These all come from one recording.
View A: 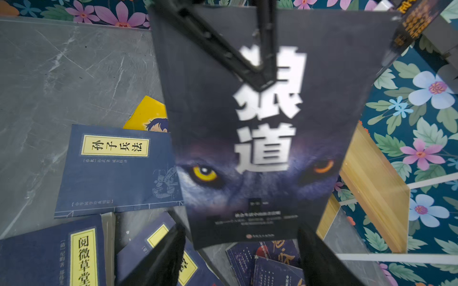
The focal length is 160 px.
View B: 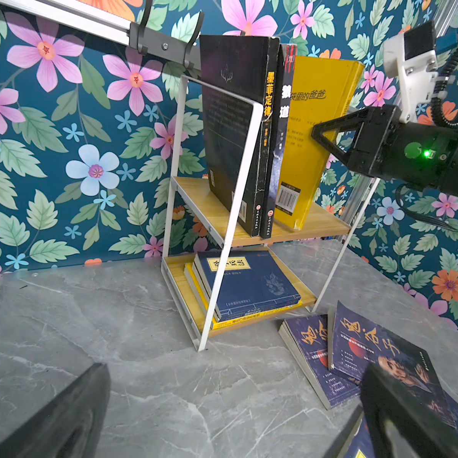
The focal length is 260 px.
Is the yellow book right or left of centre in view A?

left

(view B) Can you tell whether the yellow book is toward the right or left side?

right

